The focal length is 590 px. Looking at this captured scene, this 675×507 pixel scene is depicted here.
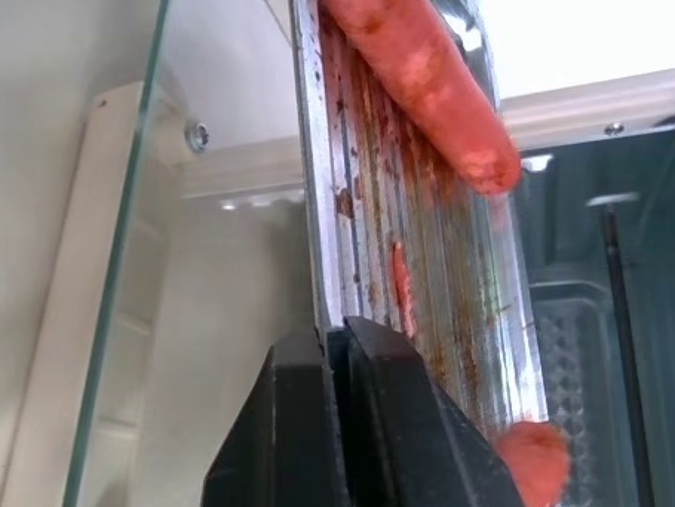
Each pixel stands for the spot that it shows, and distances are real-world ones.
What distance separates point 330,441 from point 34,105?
0.154 m

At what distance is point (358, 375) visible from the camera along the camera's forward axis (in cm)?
7.6

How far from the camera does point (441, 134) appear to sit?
16.1cm

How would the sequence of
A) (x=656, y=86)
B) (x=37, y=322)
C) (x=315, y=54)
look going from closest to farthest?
(x=315, y=54) < (x=37, y=322) < (x=656, y=86)

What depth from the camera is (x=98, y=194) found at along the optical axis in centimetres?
18.0

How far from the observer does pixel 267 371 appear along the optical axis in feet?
0.246

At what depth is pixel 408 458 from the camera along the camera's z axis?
0.062 metres

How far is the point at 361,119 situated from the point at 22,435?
0.391ft

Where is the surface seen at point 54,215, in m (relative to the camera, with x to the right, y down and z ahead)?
(-0.085, -0.011, 0.169)

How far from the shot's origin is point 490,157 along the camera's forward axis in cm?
17.3

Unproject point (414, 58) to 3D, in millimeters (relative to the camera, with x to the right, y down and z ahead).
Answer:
(17, -44, 138)

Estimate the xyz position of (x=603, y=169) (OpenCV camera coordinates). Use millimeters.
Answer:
(115, -36, 265)

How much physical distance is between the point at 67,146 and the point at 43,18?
0.041 metres

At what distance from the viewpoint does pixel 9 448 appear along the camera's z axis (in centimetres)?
13.9

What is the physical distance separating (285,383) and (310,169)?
0.141 feet

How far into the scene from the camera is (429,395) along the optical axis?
71 millimetres

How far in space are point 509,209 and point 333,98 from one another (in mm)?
97

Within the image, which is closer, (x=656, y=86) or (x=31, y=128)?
(x=31, y=128)

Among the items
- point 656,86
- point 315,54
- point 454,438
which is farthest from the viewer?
point 656,86

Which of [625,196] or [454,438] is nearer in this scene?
[454,438]

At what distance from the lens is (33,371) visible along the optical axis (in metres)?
0.151

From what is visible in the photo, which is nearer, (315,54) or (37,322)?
(315,54)

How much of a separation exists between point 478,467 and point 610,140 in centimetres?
22.3
